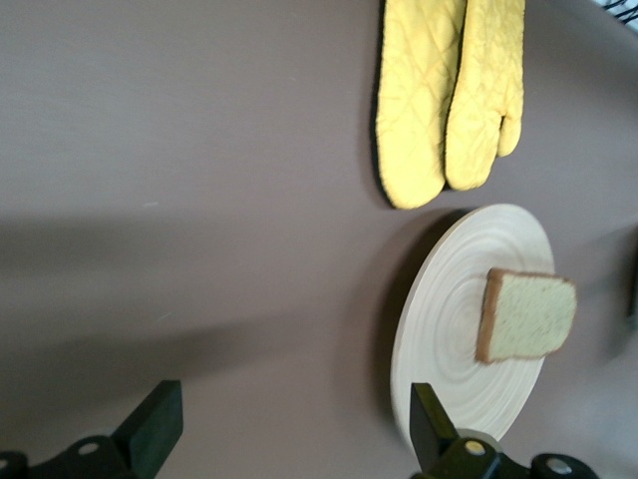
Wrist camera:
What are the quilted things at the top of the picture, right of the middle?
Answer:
Yellow oven mitts
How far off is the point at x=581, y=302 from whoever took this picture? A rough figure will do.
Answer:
In this image, the depth of the point at x=581, y=302 is roughly 669 millimetres.
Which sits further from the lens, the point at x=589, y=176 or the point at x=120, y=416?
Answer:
Of the two, the point at x=120, y=416 and the point at x=589, y=176, the farther is the point at x=589, y=176.
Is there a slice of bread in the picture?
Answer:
Yes, there is.
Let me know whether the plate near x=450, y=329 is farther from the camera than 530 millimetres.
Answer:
No.
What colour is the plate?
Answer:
The plate is white.
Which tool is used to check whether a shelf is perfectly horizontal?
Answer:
A spirit level
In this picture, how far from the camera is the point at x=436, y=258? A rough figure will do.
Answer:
From the look of it, the point at x=436, y=258 is 369 millimetres from the camera.
